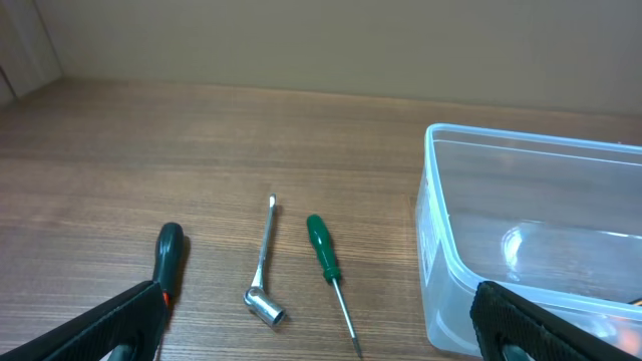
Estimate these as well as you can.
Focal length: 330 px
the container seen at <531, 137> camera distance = 30 cm
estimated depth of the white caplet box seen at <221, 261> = no white caplet box in view
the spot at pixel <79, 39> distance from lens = 57 cm
